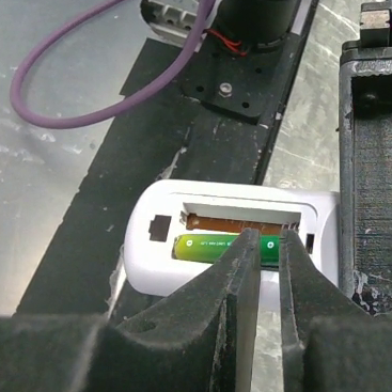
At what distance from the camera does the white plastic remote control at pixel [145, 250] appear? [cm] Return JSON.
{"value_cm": 17.6}
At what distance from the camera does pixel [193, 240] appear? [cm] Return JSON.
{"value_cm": 16.8}
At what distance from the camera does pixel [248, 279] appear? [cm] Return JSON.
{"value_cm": 10.9}
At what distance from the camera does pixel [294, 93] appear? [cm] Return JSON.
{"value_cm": 41.0}
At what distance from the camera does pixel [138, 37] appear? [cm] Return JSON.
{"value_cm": 41.6}
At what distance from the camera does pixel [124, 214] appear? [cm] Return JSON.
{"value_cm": 34.8}
